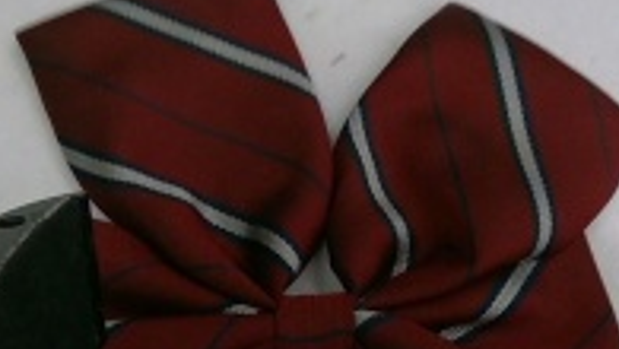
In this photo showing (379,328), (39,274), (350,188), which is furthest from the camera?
(350,188)

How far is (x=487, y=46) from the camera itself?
0.546 feet

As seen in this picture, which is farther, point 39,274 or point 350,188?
point 350,188

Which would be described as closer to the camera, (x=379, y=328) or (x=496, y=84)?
(x=379, y=328)

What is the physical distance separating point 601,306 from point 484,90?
5.5 cm

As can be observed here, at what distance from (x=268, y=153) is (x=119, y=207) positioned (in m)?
0.035

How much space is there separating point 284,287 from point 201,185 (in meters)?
0.034

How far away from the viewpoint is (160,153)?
159mm

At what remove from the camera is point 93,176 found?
0.158 m

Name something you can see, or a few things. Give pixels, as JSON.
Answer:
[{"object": "bow tie", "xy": [353, 277]}]

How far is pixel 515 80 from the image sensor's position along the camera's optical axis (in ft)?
0.533

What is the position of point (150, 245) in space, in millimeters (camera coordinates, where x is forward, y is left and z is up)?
(150, 34, -16)

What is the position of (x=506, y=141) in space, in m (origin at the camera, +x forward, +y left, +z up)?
(0.156, -0.045, 0.007)

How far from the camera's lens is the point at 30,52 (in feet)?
0.555

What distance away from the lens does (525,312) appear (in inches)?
5.68

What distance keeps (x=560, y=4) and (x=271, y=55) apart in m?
0.082

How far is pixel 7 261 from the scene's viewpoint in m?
0.075

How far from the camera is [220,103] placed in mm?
162
